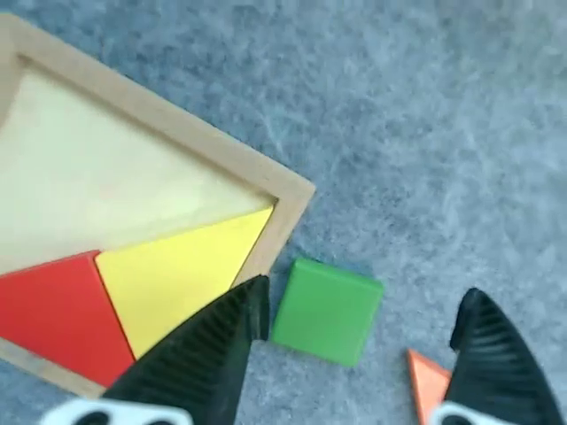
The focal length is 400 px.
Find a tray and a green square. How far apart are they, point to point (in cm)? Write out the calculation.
Tray: at (293, 205), depth ≈ 14.5 cm
Green square: at (326, 309), depth ≈ 15.2 cm
Difference across the image ≈ 4.1 cm
Depth difference = 15.2 - 14.5 = 0.7 cm
Straight-line distance = √(difference across the image² + depth difference²) = √(4.1² + 0.7²) = 4.2 cm
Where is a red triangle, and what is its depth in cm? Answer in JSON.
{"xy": [50, 309], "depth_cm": 15.2}
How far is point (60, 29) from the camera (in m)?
0.142
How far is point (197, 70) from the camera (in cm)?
14.5
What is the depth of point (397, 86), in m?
0.146
